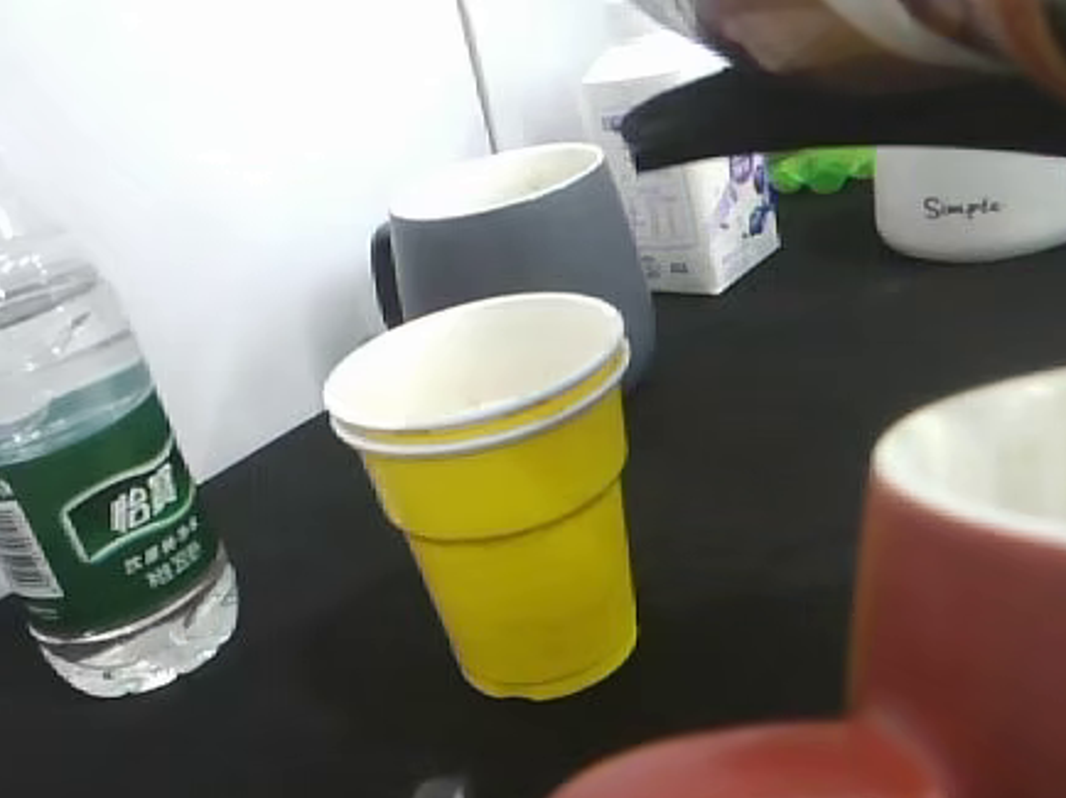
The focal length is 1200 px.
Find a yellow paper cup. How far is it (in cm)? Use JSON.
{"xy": [497, 489], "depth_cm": 26.6}
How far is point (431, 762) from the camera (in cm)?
28.4
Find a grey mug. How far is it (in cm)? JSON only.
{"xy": [521, 244], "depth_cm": 40.9}
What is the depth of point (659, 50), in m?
0.50
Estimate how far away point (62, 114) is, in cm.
41.2
